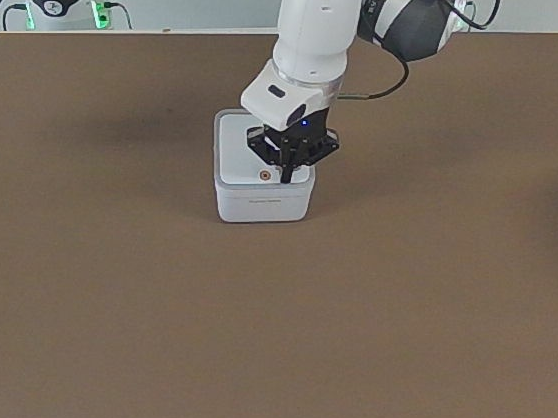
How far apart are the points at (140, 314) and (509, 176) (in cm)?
65.5
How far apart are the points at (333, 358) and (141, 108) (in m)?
0.557
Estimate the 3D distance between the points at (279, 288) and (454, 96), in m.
0.516
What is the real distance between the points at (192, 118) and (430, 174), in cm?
43.2
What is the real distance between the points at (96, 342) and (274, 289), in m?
0.269
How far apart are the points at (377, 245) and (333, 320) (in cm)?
14.6
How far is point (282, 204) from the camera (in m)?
0.935
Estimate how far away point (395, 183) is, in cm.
104.6
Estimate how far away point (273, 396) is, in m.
0.841
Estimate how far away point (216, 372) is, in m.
0.856
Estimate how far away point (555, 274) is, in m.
0.951
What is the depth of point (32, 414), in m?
0.821
